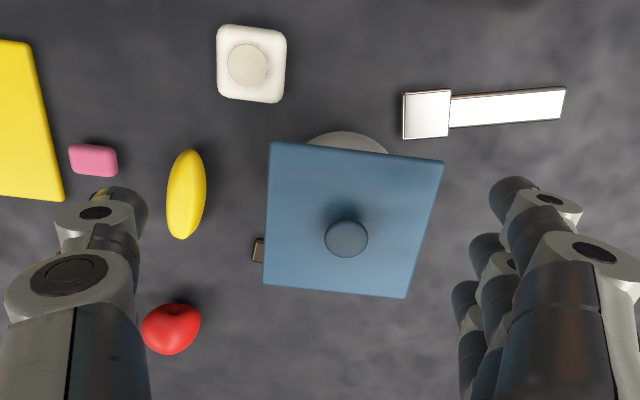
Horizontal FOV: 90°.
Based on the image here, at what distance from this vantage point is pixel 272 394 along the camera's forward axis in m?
0.399

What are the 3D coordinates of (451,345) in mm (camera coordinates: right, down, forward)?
(148, 163, 358)

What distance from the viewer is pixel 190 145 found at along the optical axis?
26.8 centimetres

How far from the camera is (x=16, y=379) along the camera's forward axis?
6.4 centimetres

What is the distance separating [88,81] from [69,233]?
0.193 meters

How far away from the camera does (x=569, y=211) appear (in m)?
0.111

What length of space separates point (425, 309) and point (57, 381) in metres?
0.329

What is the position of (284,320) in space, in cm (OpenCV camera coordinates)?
(-3.9, 13.1, 34.7)

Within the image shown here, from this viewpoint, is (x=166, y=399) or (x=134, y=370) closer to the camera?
(x=134, y=370)

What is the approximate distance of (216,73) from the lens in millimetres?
245

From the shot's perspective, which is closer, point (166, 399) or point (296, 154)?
point (296, 154)

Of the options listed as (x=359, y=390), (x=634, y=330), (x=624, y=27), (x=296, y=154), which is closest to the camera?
(x=634, y=330)

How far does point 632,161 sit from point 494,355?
0.284 m

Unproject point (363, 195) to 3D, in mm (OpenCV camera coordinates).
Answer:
(27, -3, 201)

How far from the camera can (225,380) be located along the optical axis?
38.9 cm

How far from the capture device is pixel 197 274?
32.4cm

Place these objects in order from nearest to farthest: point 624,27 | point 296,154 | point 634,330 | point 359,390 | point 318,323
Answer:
1. point 634,330
2. point 296,154
3. point 624,27
4. point 318,323
5. point 359,390

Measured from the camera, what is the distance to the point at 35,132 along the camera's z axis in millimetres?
258

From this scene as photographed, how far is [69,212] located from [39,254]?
27.1 cm

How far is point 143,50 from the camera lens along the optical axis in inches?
9.41

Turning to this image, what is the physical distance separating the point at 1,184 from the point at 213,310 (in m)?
0.220

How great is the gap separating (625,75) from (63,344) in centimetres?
35.5
